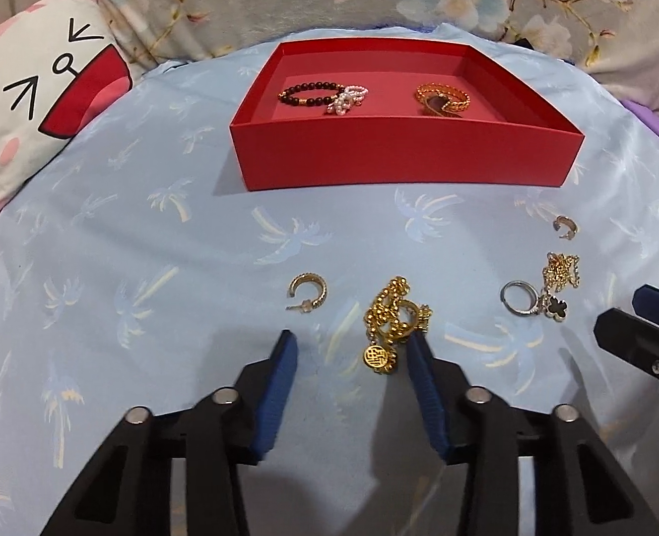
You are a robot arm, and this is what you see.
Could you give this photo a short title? Robot gripper reaching for jewelry
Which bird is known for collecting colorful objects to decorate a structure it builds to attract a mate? The bowerbird collects colorful objects to decorate its bower.
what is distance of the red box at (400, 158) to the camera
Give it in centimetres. 18 centimeters
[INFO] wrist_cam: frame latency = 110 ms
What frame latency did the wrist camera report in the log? 110 ms
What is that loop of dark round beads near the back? It looks like a beaded bracelet.
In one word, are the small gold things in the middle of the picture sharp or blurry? Sharp
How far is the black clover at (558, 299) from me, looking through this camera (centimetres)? 13 centimeters
